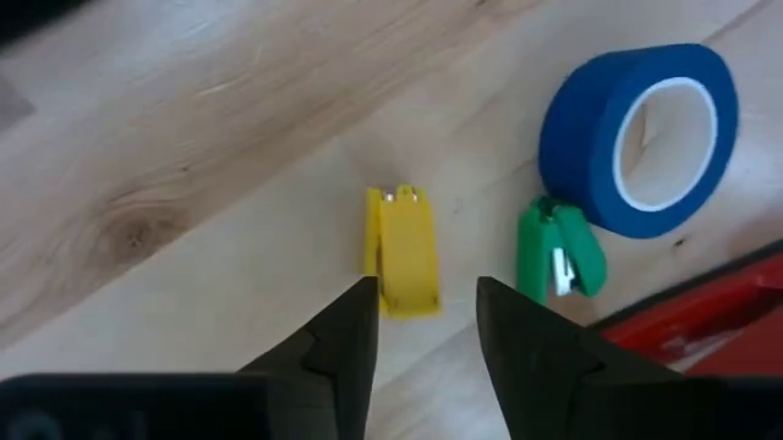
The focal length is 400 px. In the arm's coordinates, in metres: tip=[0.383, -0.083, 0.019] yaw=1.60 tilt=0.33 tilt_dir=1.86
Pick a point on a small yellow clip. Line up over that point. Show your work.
Small yellow clip: pixel (403, 249)
Spot straight below the gripper: (425, 287)
Gap right in the image ≈ -0.005 m
Gap up in the image ≈ 0.010 m
Image right, in the arm's axes = (cos(yaw), sin(yaw)) = (cos(1.60), sin(1.60)) = (-0.029, 1.000)
Image up, in the arm's axes = (-sin(yaw), cos(yaw)) = (-1.000, -0.029)
Move = gap right * image right + gap up * image up = -0.005 * (-0.029, 1.000) + 0.010 * (-1.000, -0.029) = (-0.010, -0.005) m
Target = tip + move = (0.383, -0.083) + (-0.010, -0.005) = (0.373, -0.088) m
Distance to move = sqrt((-0.010)^2 + (-0.005)^2) = 0.011 m
Lined up before moving (within 0.02 m)? 0.011 < 0.02, so yes
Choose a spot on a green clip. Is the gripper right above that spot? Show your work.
Green clip: pixel (559, 252)
Spot straight below the gripper: (425, 287)
Gap right in the image ≈ 0.055 m
Gap up in the image ≈ 0.000 m
Image right, in the arm's axes = (cos(yaw), sin(yaw)) = (cos(1.60), sin(1.60)) = (-0.029, 1.000)
Image up, in the arm's axes = (-sin(yaw), cos(yaw)) = (-1.000, -0.029)
Move = gap right * image right + gap up * image up = 0.055 * (-0.029, 1.000) + 0.000 * (-1.000, -0.029) = (-0.002, 0.055) m
Target = tip + move = (0.383, -0.083) + (-0.002, 0.055) = (0.381, -0.028) m
Distance to move = sqrt((-0.002)^2 + 0.055^2) = 0.055 m
Lined up (within 0.02 m)? 0.055 >= 0.02, so no
